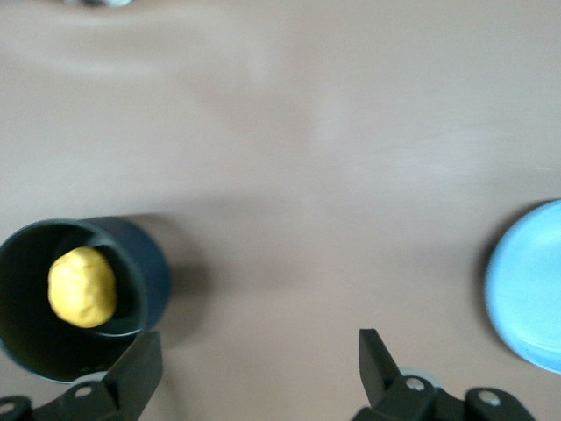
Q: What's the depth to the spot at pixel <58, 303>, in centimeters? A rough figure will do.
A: I'd estimate 37cm.
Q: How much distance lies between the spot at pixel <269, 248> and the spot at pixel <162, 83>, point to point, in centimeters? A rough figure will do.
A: Roughly 23cm.
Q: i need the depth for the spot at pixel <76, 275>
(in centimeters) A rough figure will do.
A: Depth: 37cm.
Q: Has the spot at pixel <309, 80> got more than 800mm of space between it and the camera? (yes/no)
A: No.
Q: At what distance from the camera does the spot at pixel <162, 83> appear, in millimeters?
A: It's 396mm away.
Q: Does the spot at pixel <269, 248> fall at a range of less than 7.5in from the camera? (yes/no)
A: No.
